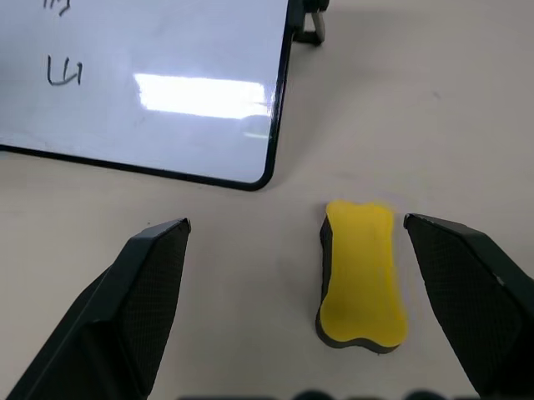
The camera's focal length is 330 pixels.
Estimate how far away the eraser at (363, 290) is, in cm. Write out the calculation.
Physical size ≈ 6.6 cm
Edges: (360, 345), (368, 203)
Size in pixels = √((368 - 360)² + (345 - 203)²) = 142 px
Distance = focal length × physical size / size in pixels = 330 × 6.6 / 142 = 15.3 cm
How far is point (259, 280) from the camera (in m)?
0.16
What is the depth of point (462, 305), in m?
0.07
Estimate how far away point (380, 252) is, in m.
0.15
